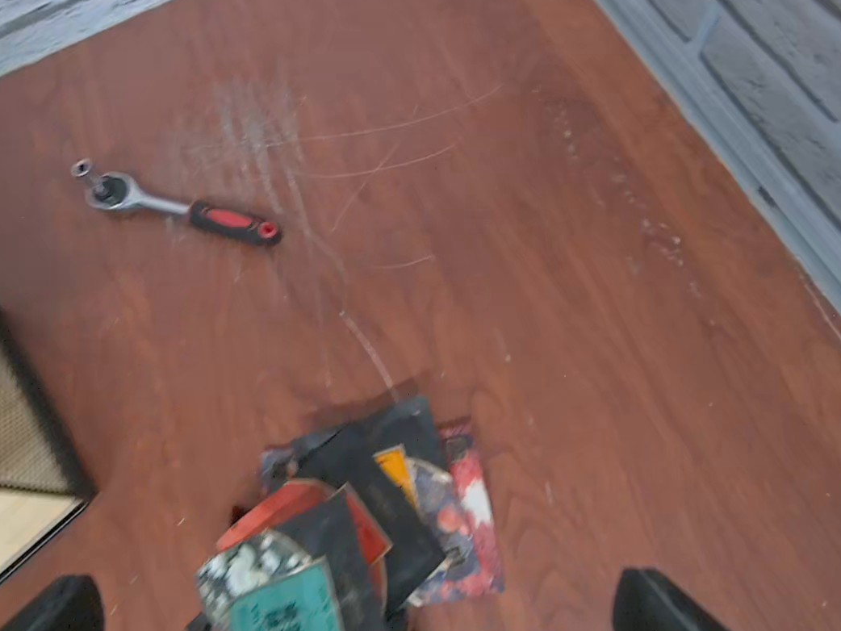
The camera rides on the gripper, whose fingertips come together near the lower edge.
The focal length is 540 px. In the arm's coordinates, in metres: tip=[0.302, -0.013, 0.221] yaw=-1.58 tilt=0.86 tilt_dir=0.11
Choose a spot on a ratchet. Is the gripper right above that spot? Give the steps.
Ratchet: at (115, 193)
Where the gripper would land: (420, 566)
Error right in the image ≈ -0.208 m
Error up in the image ≈ 0.220 m
Image right, in the arm's axes = (cos(yaw), sin(yaw)) = (cos(-1.58), sin(-1.58)) = (-0.009, -1.000)
Image up, in the arm's axes = (-sin(yaw), cos(yaw)) = (1.000, -0.009)
Move = error right × image right + error up × image up = -0.208 × (-0.009, -1.000) + 0.220 × (1.000, -0.009) = (0.222, 0.206) m
Goal = tip + move = (0.302, -0.013) + (0.222, 0.206) = (0.524, 0.193) m
Length of the move = √(0.222² + 0.206²) = 0.303 m
Lined up (within 0.02 m)? 0.303 ≥ 0.02, so no
